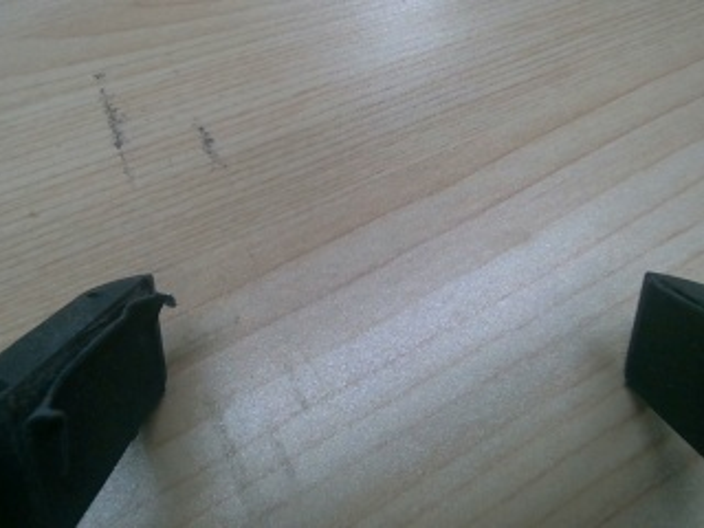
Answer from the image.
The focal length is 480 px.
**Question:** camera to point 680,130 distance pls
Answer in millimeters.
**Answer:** 128 mm.

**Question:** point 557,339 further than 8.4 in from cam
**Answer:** No.

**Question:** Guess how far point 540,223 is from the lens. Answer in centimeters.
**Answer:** 11.5 cm.

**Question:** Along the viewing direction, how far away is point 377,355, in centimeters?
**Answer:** 10.0 cm.

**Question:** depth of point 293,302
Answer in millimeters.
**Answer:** 105 mm.

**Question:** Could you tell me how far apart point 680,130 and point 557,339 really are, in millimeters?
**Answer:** 73 mm.

